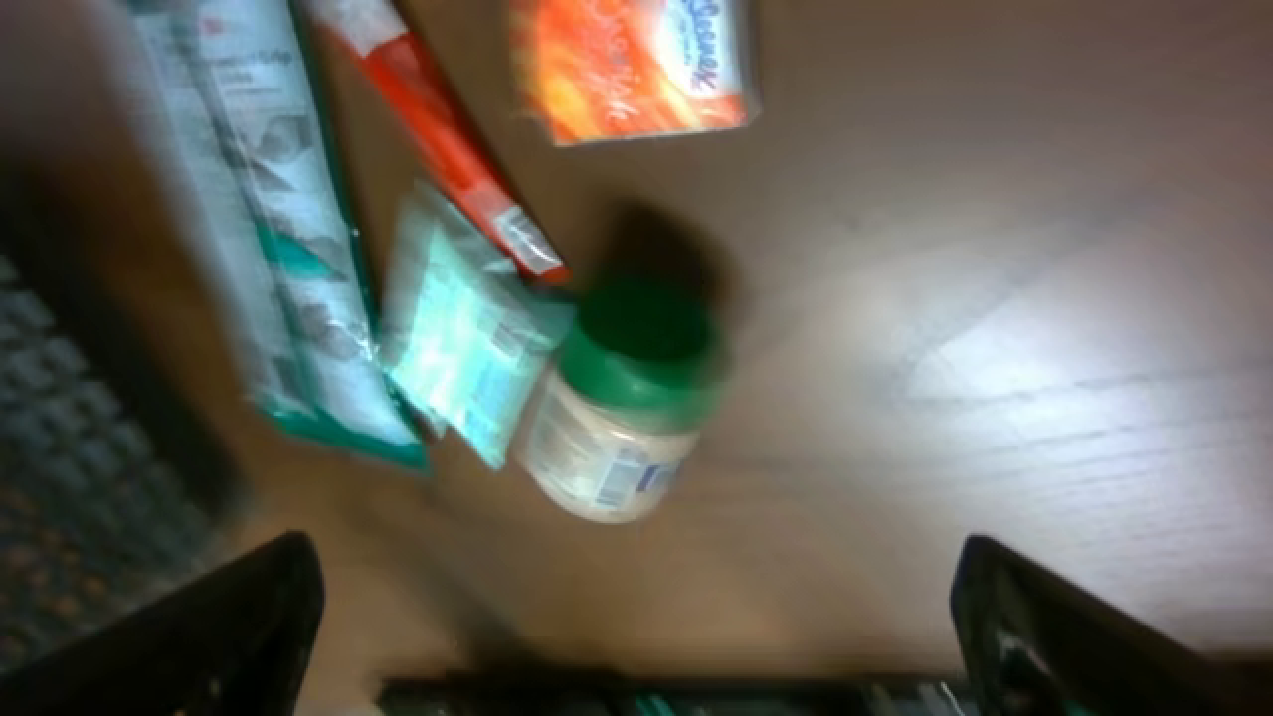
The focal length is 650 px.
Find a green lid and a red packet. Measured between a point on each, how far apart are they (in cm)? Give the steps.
Green lid: pixel (639, 364), depth ≈ 22.4 cm
Red packet: pixel (452, 146), depth ≈ 27.5 cm
Offset in the image plane ≈ 12.2 cm
Depth offset = 27.5 − 22.4 = 5.1 cm
Total distance = √(offset in the image plane² + depth offset²) = √(12.2² + 5.1²) = 13.2 cm
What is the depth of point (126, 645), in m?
0.067
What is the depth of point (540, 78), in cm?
22.3
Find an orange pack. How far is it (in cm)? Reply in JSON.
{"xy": [629, 62], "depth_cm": 20.5}
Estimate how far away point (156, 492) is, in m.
0.463
